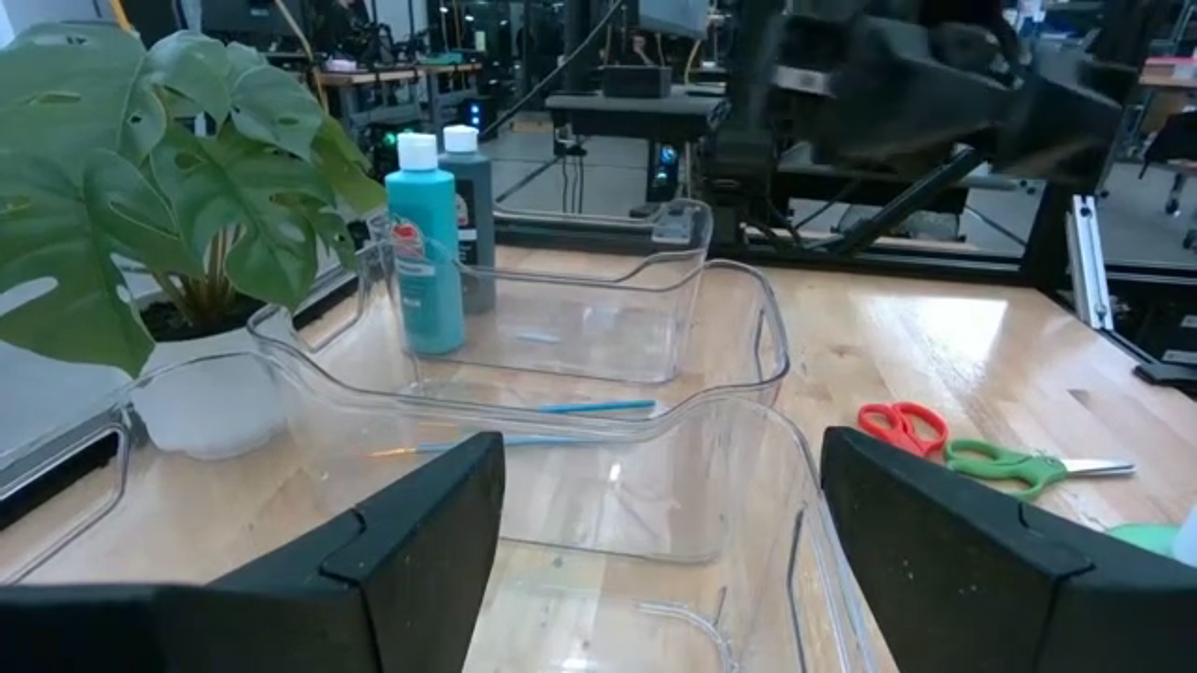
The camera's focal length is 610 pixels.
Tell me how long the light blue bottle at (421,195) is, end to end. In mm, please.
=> Estimated 167 mm.
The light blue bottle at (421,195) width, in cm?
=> Maybe 4.5 cm.
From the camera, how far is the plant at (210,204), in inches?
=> 10.1 in, roughly.
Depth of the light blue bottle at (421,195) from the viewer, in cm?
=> 43.2 cm from the camera.
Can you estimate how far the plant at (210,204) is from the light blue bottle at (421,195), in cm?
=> Somewhere around 18.5 cm.
